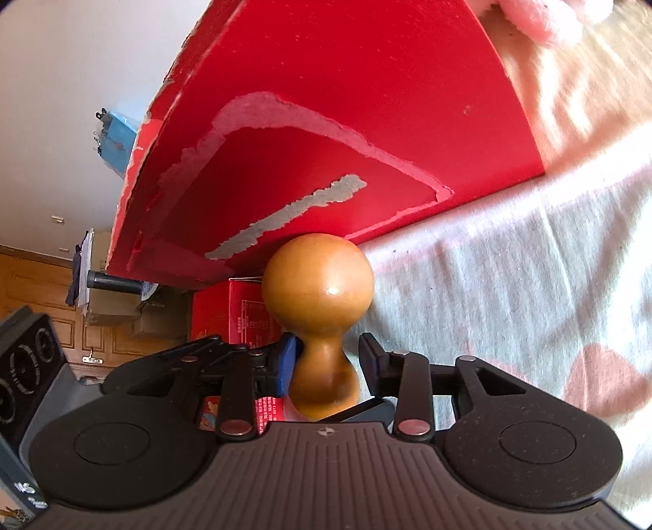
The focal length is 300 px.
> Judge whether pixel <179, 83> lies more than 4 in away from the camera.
yep
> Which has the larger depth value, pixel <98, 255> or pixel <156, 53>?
pixel <98, 255>
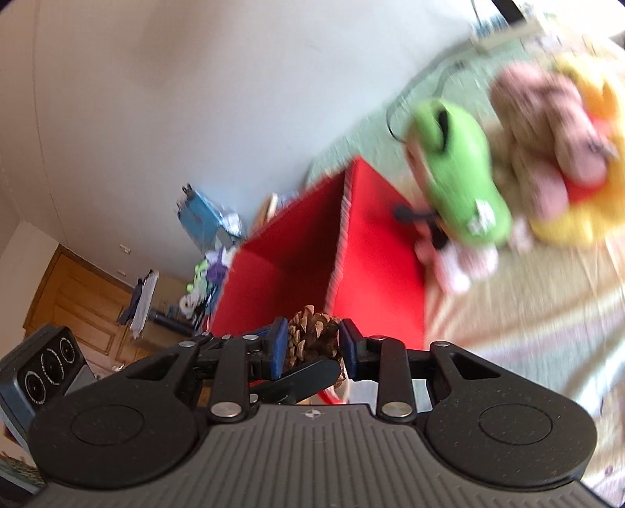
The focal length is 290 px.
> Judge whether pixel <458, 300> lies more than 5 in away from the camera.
yep
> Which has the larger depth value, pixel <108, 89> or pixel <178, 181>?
pixel <178, 181>
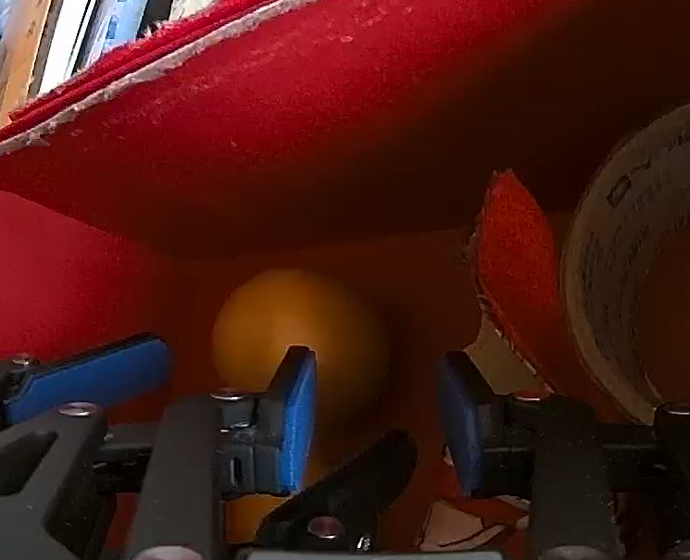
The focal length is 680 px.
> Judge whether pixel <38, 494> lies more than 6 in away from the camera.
nope
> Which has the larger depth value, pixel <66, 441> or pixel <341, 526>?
pixel <341, 526>
